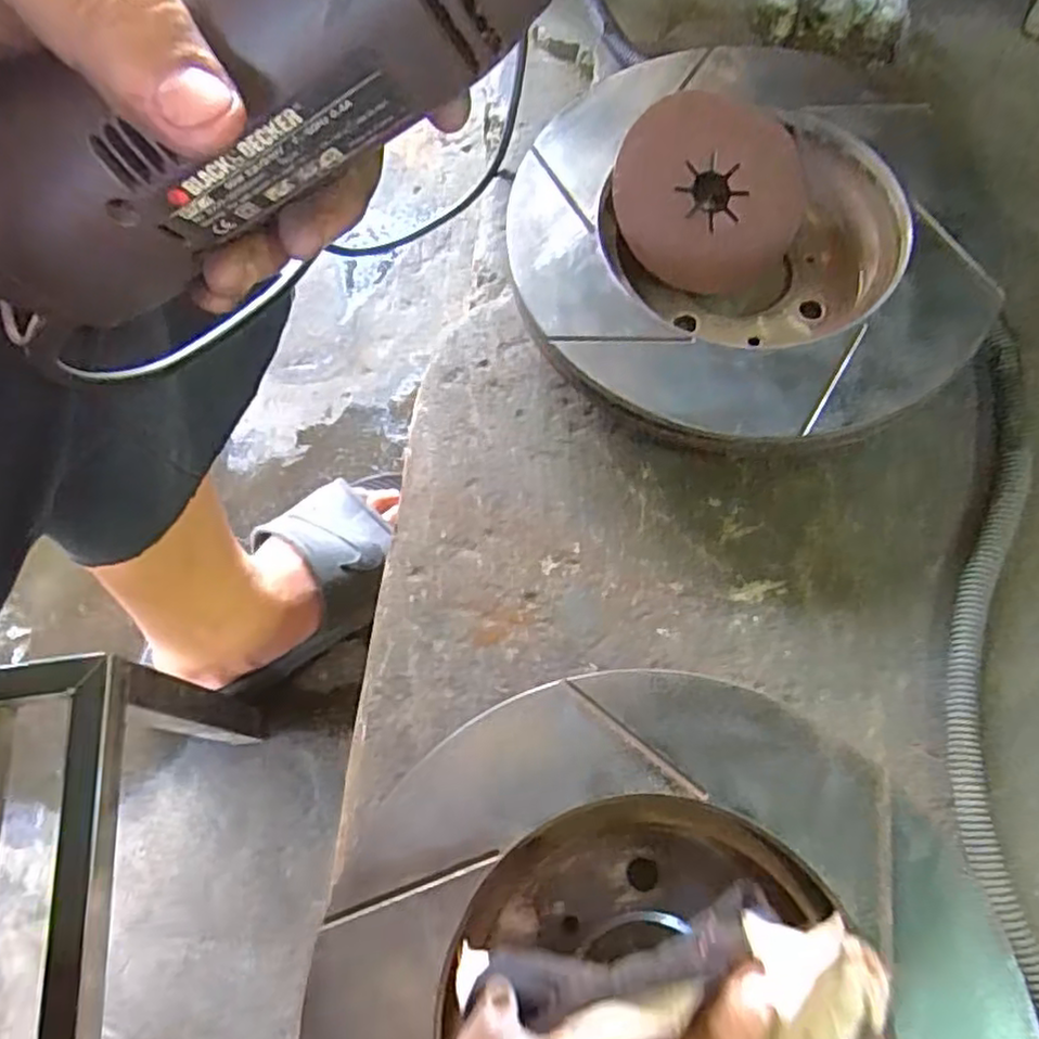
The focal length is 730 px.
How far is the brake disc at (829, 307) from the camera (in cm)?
40.3
